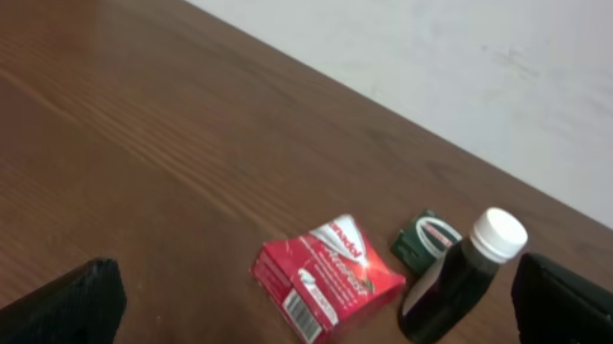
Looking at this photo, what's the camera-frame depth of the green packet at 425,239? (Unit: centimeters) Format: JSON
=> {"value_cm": 36}
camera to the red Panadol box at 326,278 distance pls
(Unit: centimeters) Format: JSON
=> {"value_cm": 27}
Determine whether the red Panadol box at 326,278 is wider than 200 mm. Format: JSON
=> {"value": false}
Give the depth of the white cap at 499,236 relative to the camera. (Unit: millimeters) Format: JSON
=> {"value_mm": 257}
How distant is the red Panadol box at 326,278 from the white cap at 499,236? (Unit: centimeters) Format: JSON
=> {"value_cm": 11}
